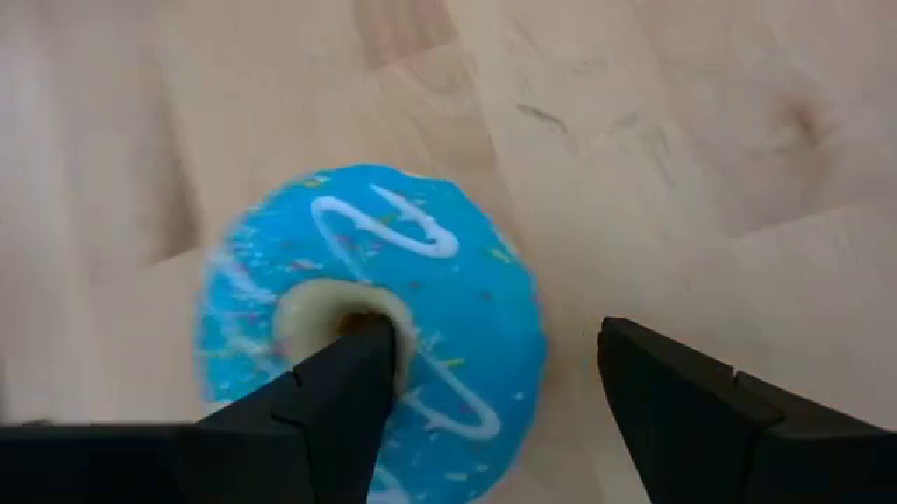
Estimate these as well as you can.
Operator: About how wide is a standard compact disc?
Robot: A standard compact disc is about 12 centimeters wide.
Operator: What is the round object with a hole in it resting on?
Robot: It is resting on a light wooden surface.
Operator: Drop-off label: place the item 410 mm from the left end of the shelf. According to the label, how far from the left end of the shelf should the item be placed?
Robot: It should be placed 410 mm from the left end of the shelf.
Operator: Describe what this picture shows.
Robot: A donut with blue icing, white squiggles and colorful sprinkles sits on a wooden surface, with two black gripper fingers reaching in from the bottom edge.
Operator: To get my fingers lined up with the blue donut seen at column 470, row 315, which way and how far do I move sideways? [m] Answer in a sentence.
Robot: My estimate is 0.007 metres left.
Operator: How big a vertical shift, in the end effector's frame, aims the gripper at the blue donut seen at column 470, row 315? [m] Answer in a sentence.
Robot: Nudge it 0.011 metres up.
